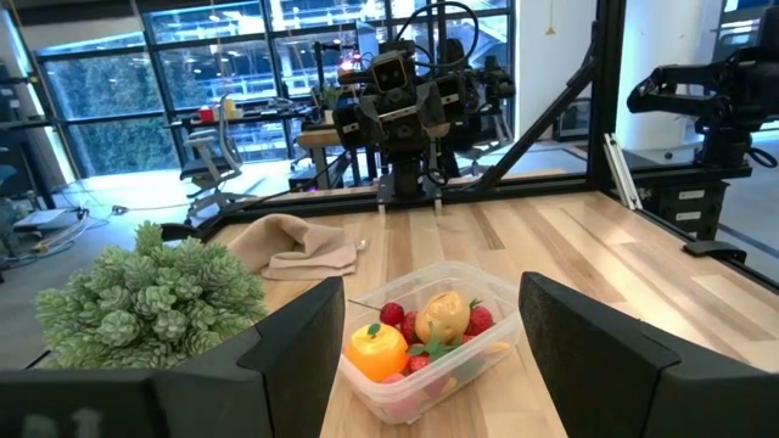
The depth at the red toy strawberry at (480, 316) is 36.4 centimetres.
The distance from the fingertips to the spiky plant is 24.1 centimetres.
The lateral move that lines the hand up with the red toy strawberry at (480, 316) is 6.9 centimetres right.
The end-effector-frame vertical offset from the gripper line to the red toy strawberry at (480, 316) comes out to 15.0 centimetres down.
